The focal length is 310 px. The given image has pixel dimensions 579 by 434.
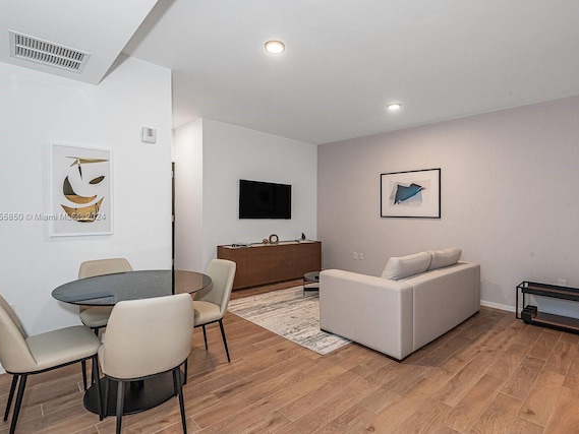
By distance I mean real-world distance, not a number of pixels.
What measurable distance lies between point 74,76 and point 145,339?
2.28m

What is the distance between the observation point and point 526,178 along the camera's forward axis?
12.6ft

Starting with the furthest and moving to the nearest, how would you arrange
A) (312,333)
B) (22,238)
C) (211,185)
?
(211,185), (312,333), (22,238)

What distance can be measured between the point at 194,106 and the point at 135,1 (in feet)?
8.55

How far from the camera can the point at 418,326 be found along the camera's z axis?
272 centimetres

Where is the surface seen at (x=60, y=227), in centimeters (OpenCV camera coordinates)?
(-189, 8, 267)

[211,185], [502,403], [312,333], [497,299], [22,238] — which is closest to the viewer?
[502,403]

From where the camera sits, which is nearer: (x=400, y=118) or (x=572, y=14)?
(x=572, y=14)

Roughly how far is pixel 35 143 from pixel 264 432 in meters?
2.71

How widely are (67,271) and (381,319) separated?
2.67m

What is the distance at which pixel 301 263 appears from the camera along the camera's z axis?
5742mm

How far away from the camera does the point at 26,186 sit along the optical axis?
254cm

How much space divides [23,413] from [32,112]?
2144mm

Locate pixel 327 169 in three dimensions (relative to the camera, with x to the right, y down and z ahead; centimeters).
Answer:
(77, -97, 634)

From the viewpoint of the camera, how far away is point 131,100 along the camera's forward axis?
296cm

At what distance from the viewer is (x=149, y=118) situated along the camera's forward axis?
3.07 metres

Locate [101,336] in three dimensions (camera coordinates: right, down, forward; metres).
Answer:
(-1.68, 1.07, 2.88)

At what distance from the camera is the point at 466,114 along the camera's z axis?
4316 millimetres

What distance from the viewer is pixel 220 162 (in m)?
5.11

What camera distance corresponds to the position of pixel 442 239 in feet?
15.2

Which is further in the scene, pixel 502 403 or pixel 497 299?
pixel 497 299

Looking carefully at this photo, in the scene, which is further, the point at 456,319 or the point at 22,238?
the point at 456,319

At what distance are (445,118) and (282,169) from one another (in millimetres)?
2854
